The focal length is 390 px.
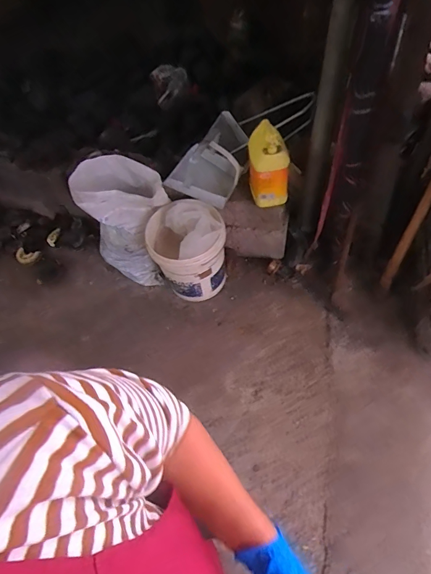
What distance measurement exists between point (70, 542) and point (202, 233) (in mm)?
1291

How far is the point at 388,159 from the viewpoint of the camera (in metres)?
1.423

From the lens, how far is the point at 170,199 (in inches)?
61.75

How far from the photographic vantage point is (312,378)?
4.885 feet

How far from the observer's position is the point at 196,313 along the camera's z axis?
1706mm

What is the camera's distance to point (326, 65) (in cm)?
120.5

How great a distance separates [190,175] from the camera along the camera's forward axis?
5.004 ft

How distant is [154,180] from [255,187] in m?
0.429

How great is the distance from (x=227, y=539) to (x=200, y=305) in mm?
1333

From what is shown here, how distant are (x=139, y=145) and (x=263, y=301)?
1.071 meters

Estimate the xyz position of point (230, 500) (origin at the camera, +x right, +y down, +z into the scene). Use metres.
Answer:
(0.016, 0.221, 0.397)

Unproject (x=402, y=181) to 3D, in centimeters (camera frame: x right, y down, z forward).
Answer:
(77.0, -43.3, 158.2)

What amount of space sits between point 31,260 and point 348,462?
5.498ft

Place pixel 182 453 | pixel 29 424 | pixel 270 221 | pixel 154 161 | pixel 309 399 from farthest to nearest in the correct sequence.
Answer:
pixel 154 161 > pixel 270 221 > pixel 309 399 > pixel 182 453 > pixel 29 424

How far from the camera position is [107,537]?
22.8 cm

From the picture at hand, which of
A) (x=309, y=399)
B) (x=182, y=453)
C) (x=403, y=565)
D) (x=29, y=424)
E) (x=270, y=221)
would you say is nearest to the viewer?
(x=29, y=424)

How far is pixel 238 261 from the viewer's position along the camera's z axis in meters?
1.808

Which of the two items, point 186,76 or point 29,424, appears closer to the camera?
point 29,424

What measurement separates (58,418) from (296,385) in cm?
135.4

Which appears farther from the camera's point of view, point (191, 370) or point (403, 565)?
point (191, 370)

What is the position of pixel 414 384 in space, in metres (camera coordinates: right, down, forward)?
(0.724, 0.357, 1.405)

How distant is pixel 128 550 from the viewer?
0.234 meters

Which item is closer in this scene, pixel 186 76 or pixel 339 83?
pixel 339 83
